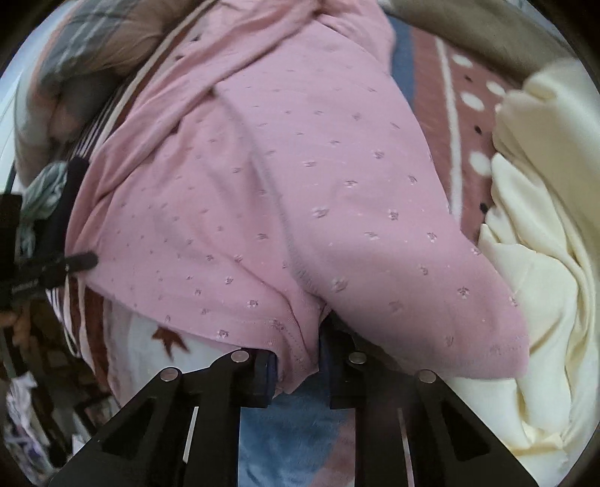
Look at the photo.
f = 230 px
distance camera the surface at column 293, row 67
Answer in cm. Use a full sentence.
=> From the lens, the surface at column 293, row 67 is about 14 cm away.
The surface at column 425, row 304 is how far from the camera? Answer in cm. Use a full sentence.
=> The distance from the camera to the surface at column 425, row 304 is 8 cm.
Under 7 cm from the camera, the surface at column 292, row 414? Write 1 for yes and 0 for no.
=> 0
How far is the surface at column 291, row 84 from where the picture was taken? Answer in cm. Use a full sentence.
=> The z-distance from the camera to the surface at column 291, row 84 is 13 cm.
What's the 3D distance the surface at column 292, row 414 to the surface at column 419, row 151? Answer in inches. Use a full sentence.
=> The surface at column 292, row 414 and the surface at column 419, row 151 sit about 7 in from each other.
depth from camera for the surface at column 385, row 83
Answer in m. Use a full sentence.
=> The distance between the lens and the surface at column 385, row 83 is 0.11 m.
